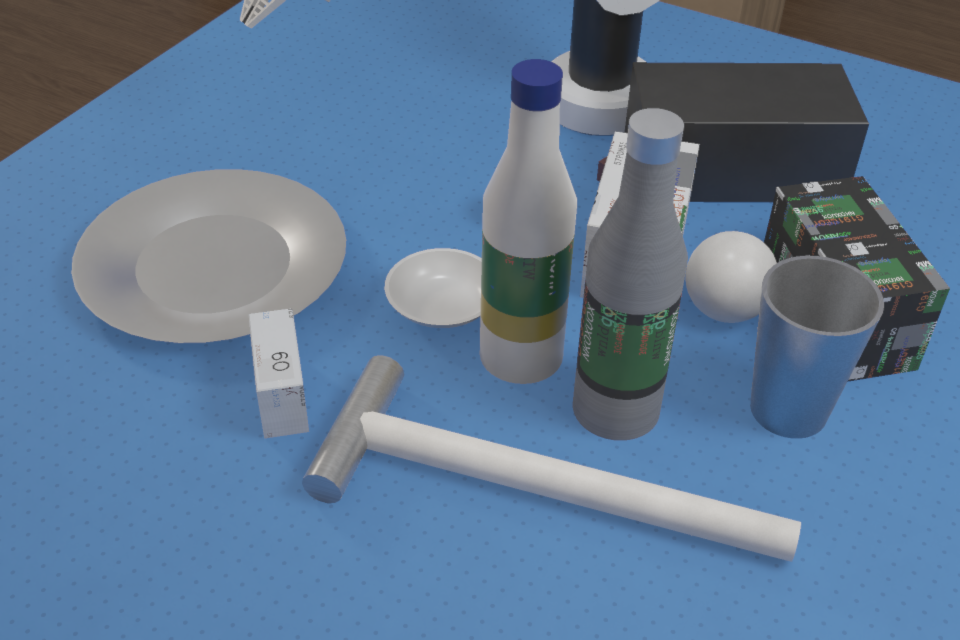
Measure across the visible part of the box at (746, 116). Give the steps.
True size ≈ 11.7 cm
Edge pixels: (746, 63), (746, 201)
Size in the image = 201 - 63 = 138 px
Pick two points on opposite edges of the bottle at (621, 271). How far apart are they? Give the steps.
True size ≈ 5.8 cm
Edge pixels: (587, 265), (683, 282)
Size in the image = √((683 - 587)² + (282 - 265)²) = 97 px
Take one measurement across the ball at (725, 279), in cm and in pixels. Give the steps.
True size ≈ 6.5 cm
Edge pixels: (712, 318), (742, 233)
Size in the image = √((742 - 712)² + (318 - 233)²) = 90 px
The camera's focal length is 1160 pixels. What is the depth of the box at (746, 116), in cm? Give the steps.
Depth = focal length · true size / size in the image = 1160 · 11.7 / 138 = 98.3 cm
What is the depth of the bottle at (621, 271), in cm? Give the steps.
Depth = focal length · true size / size in the image = 1160 · 5.8 / 97 = 69.4 cm
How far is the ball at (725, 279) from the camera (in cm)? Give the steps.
Depth = focal length · true size / size in the image = 1160 · 6.5 / 90 = 83.8 cm
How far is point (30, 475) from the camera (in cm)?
74.6
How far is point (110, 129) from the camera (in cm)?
103.1
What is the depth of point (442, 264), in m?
0.89
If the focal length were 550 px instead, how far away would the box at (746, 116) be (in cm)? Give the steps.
Depth = focal length · true size / size in the image = 550 · 11.7 / 138 = 46.6 cm
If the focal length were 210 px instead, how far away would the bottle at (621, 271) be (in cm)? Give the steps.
Depth = focal length · true size / size in the image = 210 · 5.8 / 97 = 12.6 cm
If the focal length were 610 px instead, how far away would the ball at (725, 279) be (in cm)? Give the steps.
Depth = focal length · true size / size in the image = 610 · 6.5 / 90 = 44.1 cm
